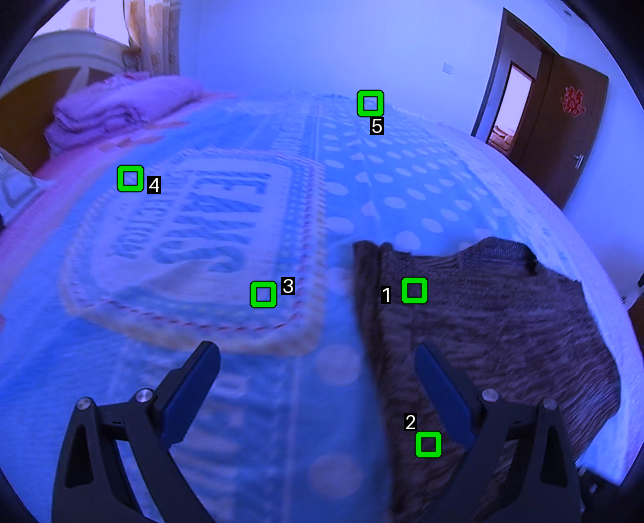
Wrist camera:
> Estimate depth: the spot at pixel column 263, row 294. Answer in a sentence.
Relative to the camera, the spot at pixel column 263, row 294 sits at a depth of 182 mm.
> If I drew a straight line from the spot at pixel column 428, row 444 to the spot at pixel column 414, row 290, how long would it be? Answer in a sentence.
The real-world distance between the spot at pixel column 428, row 444 and the spot at pixel column 414, row 290 is approximately 121 mm.
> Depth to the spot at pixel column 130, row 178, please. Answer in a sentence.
The distance from the camera to the spot at pixel column 130, row 178 is 278 mm.
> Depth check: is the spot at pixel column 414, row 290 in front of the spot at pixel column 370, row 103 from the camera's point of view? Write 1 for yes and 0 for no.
1
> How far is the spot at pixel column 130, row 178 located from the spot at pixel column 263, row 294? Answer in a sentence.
The segment joining the spot at pixel column 130, row 178 and the spot at pixel column 263, row 294 has a length of 308 mm.
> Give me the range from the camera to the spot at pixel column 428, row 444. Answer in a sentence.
The camera's distance to the spot at pixel column 428, row 444 comes out to 111 mm.
